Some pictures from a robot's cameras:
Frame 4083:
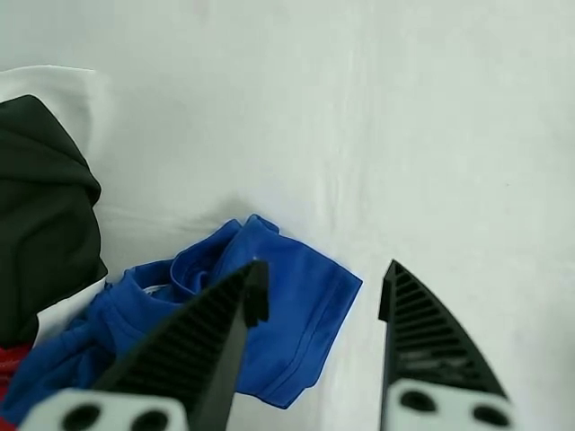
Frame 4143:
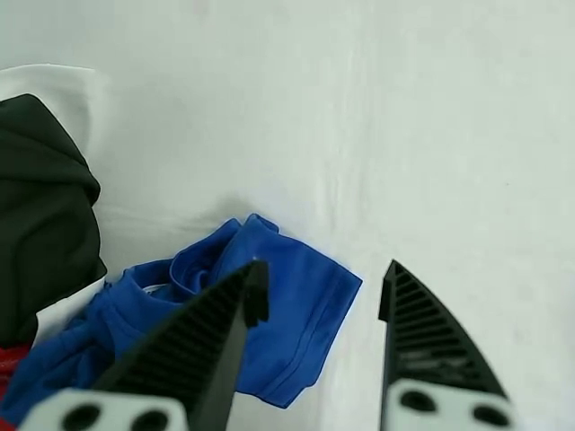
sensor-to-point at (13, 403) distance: 186 mm
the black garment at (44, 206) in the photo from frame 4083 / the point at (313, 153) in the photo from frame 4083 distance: 160 mm
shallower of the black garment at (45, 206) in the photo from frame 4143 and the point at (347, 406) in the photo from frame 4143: the black garment at (45, 206) in the photo from frame 4143
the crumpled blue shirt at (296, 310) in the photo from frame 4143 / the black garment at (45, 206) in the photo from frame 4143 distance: 159 mm
